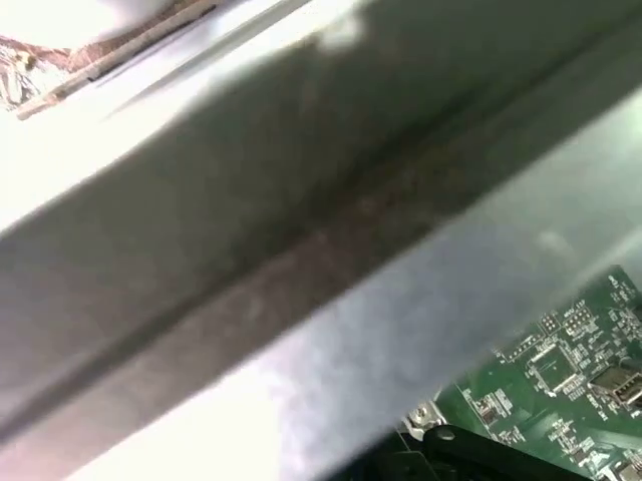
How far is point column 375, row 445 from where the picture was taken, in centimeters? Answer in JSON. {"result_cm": 10.2}
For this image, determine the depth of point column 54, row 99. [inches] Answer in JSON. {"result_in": 7.7}
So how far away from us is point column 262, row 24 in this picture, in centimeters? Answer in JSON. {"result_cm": 20.0}
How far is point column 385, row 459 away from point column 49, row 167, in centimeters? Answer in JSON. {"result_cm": 20.1}
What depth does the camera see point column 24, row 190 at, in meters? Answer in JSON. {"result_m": 0.193}
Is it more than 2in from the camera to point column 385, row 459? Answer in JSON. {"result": true}
